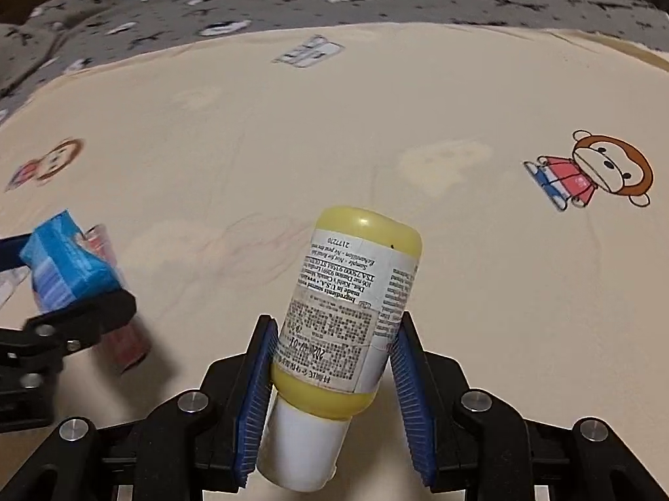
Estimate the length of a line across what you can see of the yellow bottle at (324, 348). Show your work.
True size ≈ 3.0 cm
Edges: (278, 332), (384, 369)
Size in the image = sqrt((384 - 278)^2 + (369 - 332)^2) = 112 px
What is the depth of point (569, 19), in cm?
47.4
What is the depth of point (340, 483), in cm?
15.6
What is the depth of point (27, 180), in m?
0.39
